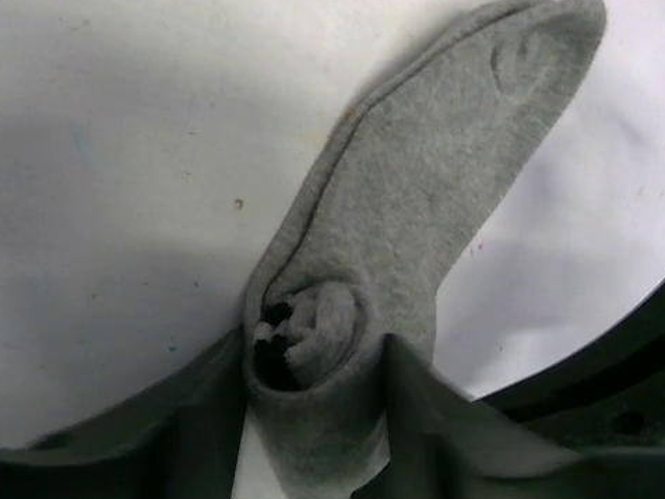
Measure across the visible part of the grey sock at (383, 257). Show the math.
Real size ≈ 16.6 cm
Opposite edges: (283, 490), (492, 4)
Apparent size = √((492 - 283)² + (490 - 4)²) = 529 px
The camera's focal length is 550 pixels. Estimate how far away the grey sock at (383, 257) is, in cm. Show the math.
Distance = focal length × real size / apparent size = 550 × 16.6 / 529 = 17.3 cm
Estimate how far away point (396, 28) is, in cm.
16.0
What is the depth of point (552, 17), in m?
0.185
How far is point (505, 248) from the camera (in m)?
0.244
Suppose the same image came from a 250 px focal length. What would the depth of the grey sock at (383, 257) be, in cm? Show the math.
Distance = focal length × real size / apparent size = 250 × 16.6 / 529 = 7.8 cm
